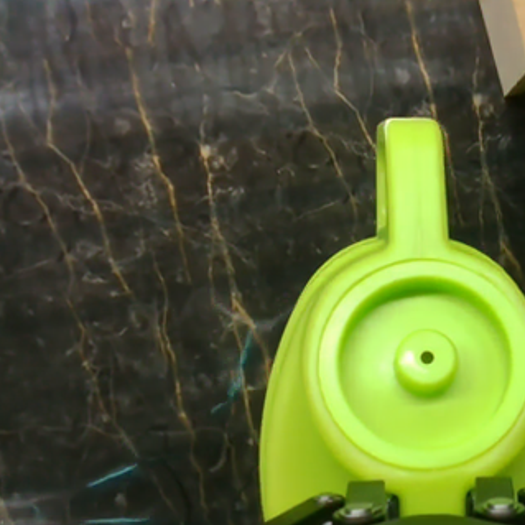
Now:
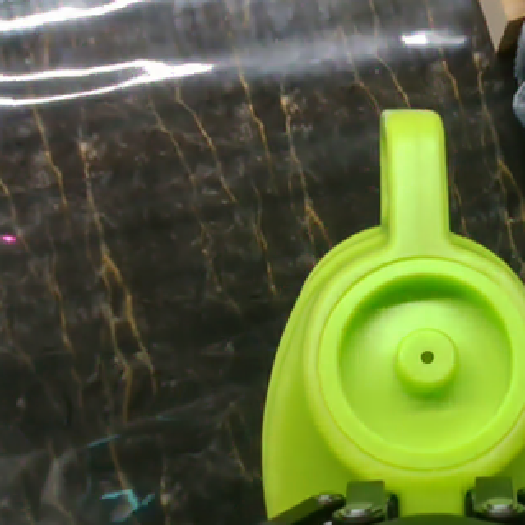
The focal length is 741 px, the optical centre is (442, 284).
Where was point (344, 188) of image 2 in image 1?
[292, 279]
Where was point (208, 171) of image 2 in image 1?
[99, 252]
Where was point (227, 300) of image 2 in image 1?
[126, 432]
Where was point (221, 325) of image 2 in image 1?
[116, 465]
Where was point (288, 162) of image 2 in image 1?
[215, 240]
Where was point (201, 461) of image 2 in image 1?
out of view
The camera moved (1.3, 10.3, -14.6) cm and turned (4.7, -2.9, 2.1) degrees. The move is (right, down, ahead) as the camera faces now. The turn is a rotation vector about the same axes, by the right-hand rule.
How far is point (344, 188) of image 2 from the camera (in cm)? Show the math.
Same point in image 1: (292, 279)
Lens distortion: small
Corrected for the turn = (292, 279) rotated by (-4.7, 2.9, -2.1) degrees = (331, 344)
Shift in y = 344 − 188 = 156 px
Pixels from centre = 344 − 284 = 60 px
Depth = (focal length × move down − pixels from centre × move ahead) / shift = (741 × 10.3 − 60 × (-14.6)) / 156 = (7632.3 − (-876)) / 156 = 8508.3 / 156 = 54.5 cm
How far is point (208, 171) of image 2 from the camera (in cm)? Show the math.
Same point in image 1: (99, 252)
Lens distortion: small
Corrected for the turn = (99, 252) rotated by (-4.7, 2.9, -2.1) degrees = (144, 325)
Shift in y = 325 − 171 = 154 px
Pixels from centre = 325 − 284 = 41 px
Depth = (focal length × move down − pixels from centre × move ahead) / shift = (741 × 10.3 − 41 × (-14.6)) / 154 = (7632.3 − (-598.6)) / 154 = 8230.9 / 154 = 53.4 cm
